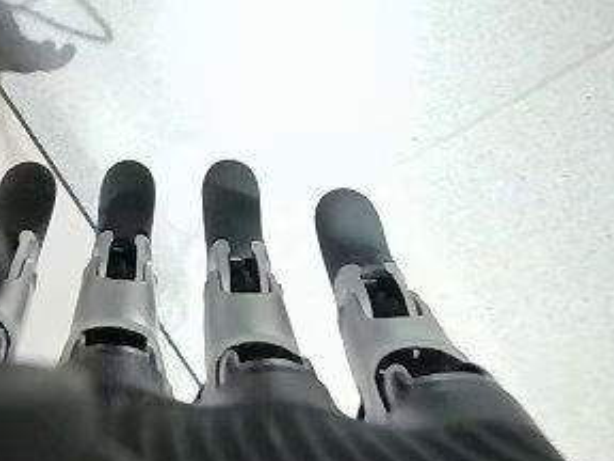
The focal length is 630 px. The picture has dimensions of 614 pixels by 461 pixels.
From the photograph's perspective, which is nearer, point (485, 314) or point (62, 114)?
point (62, 114)

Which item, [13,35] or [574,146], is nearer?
[13,35]

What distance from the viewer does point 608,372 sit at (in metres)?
0.72

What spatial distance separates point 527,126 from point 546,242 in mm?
110

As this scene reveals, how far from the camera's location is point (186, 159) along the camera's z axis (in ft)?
1.84

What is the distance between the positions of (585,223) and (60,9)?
50.3 cm

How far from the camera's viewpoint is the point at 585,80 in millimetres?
622

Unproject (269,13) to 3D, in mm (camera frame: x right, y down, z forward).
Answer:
(-29, -183, 539)

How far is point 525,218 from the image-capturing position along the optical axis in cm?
65.3

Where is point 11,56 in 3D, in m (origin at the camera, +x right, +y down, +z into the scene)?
(-0.246, -0.148, 0.493)

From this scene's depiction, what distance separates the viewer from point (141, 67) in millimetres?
525

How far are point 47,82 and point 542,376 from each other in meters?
0.54

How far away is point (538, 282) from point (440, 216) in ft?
0.37

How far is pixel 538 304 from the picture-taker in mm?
683

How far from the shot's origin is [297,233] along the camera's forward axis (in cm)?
61.0

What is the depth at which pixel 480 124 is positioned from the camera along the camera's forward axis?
2.017 feet

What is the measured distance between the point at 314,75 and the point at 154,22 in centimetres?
14.6

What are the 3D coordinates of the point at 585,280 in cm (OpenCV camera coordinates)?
(24.2, 4.2, 68.6)

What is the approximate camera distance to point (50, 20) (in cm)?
49.3

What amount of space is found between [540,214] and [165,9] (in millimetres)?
382
